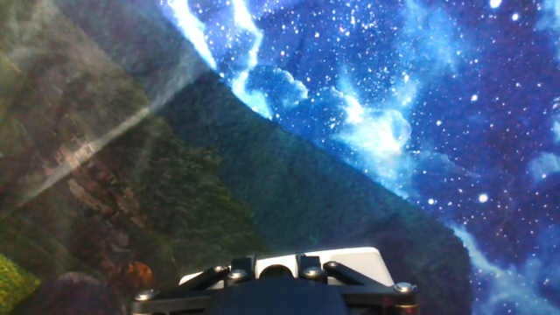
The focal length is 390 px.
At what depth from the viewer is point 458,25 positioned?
0.893 feet

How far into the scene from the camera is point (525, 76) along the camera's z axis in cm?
28.7

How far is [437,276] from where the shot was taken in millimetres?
349

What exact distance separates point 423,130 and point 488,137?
0.167ft

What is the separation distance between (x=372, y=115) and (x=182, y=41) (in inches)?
5.70

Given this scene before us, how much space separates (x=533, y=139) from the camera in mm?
305

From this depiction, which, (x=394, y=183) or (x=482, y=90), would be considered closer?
(x=482, y=90)

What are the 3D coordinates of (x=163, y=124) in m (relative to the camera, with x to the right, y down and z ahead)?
(-0.088, -0.021, 0.289)

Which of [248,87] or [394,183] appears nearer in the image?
[248,87]

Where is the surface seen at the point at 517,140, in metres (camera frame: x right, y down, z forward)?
(0.180, -0.010, 0.305)

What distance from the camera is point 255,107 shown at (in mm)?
288

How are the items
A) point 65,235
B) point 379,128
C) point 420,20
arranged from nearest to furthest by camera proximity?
1. point 420,20
2. point 379,128
3. point 65,235

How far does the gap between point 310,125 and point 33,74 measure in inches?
7.68

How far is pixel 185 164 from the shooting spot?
30.2 centimetres

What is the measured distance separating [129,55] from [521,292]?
0.384 metres

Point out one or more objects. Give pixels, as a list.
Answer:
- handle [362,261]

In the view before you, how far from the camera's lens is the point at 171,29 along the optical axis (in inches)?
10.44

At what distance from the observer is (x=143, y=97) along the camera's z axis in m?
0.281
